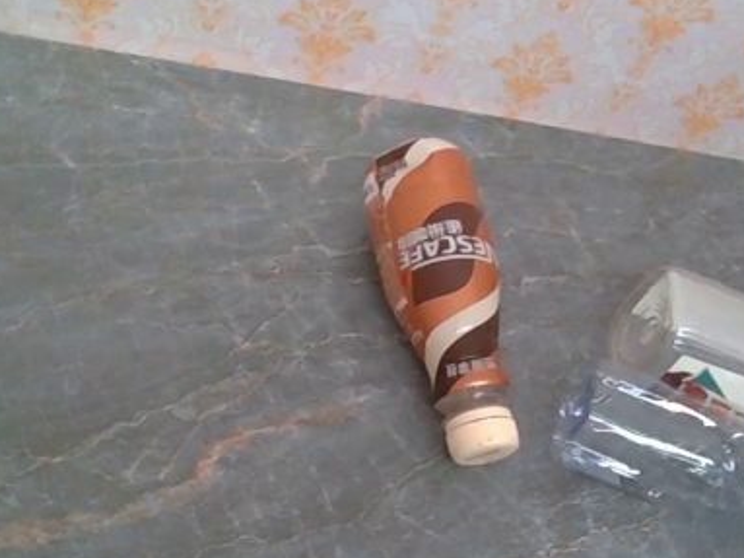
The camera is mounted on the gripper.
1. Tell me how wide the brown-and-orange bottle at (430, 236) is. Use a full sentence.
A grasp on the brown-and-orange bottle at (430, 236) requires a jaw opening of about 50 millimetres.
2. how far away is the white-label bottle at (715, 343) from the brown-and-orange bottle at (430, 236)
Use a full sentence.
A string stretched from the brown-and-orange bottle at (430, 236) to the white-label bottle at (715, 343) would measure 148 millimetres.
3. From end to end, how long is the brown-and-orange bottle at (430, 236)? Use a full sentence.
The actual length of the brown-and-orange bottle at (430, 236) is close to 166 millimetres.
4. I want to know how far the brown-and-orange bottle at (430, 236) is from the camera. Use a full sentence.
Seen from the camera, the brown-and-orange bottle at (430, 236) lies at a depth of 366 millimetres.
